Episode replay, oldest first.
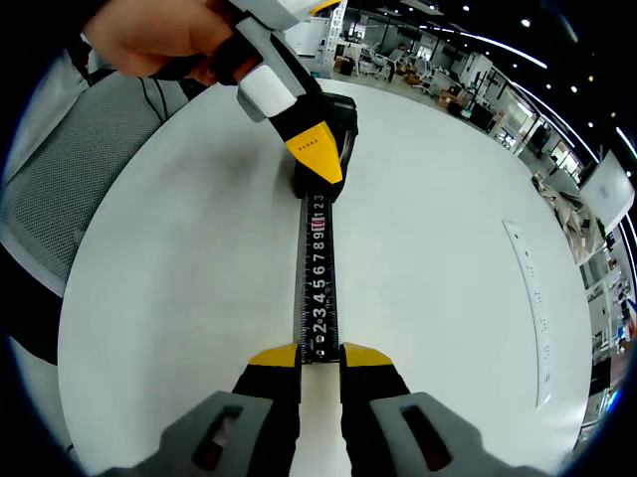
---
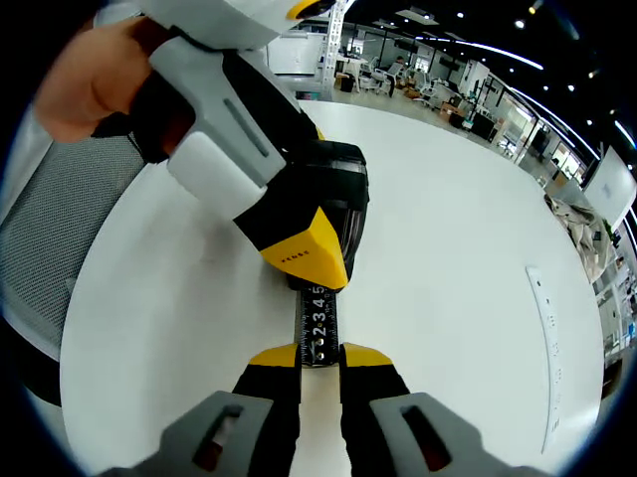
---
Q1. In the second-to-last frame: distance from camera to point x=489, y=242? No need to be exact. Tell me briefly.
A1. Around 21 centimetres.

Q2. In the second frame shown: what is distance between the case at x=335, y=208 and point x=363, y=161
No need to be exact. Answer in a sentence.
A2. That's roughly 3 centimetres.

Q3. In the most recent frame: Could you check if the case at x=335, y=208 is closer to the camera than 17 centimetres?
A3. Yes

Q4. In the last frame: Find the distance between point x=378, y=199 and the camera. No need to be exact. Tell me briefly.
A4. 22 centimetres.

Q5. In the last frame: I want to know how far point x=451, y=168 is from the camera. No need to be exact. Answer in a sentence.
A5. That's 30 centimetres.

